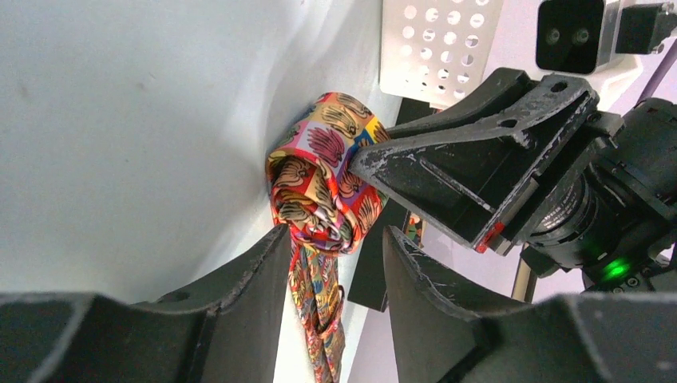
The real-world distance between the point at (351, 293) and the point at (45, 278) is approximately 15.2 inches.
The real-world distance between the point at (223, 65) and the point at (435, 213) is approximately 4.8 inches.
The real-world distance between the point at (397, 52) and the point at (465, 201) is approximately 6.0 inches.
As far as I can tell, the point at (397, 52) is 10.8 inches from the camera.
From the camera, the point at (351, 293) is more distant than the point at (45, 278) by 14.2 inches.
The distance from the camera to the point at (223, 65) is 4.3 inches.
The point at (246, 328) appears at a camera distance of 3.1 inches.
